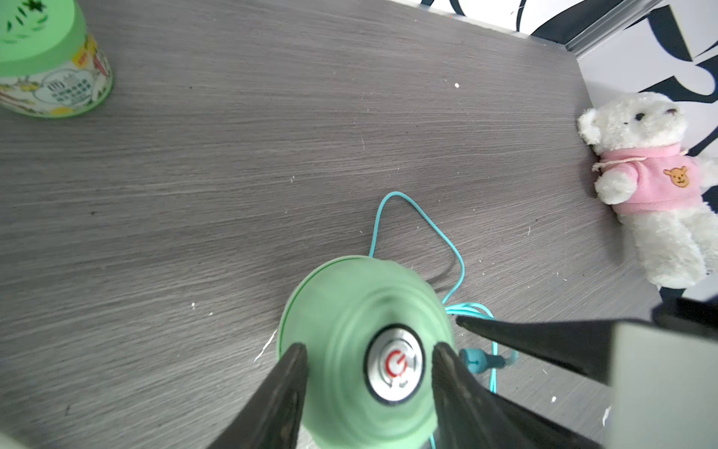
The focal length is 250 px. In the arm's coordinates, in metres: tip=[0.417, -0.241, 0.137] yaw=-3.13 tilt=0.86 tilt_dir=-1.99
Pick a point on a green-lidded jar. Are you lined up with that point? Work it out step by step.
Green-lidded jar: pixel (71, 75)
Spot straight below the gripper: (365, 357)
Error right in the image ~ -0.148 m
Error up in the image ~ 0.136 m
Image right, in the arm's axes = (cos(yaw), sin(yaw)) = (cos(-3.13), sin(-3.13)) = (-1.000, -0.012)
Image up, in the arm's axes = (-sin(yaw), cos(yaw)) = (0.012, -1.000)
Move = error right * image right + error up * image up = -0.148 * (-1.000, -0.012) + 0.136 * (0.012, -1.000) = (0.150, -0.134) m
Target = tip + move = (0.417, -0.241) + (0.150, -0.134) = (0.567, -0.375) m
Distance to move = sqrt(0.150**2 + (-0.134)**2) = 0.201 m
Lined up (within 0.02 m)? 0.201 >= 0.02, so no
